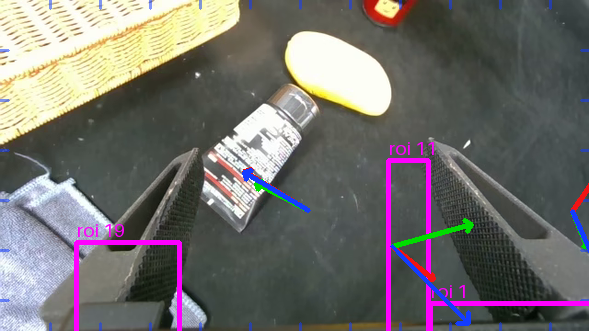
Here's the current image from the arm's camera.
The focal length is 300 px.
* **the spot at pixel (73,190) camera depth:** 9.1 inches
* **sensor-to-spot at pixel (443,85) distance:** 14.9 inches
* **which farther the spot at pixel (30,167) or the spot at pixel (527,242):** The spot at pixel (30,167)
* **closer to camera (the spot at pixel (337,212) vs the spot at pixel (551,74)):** The spot at pixel (337,212)
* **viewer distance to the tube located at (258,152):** 10.1 inches
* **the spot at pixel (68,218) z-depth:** 8.7 inches
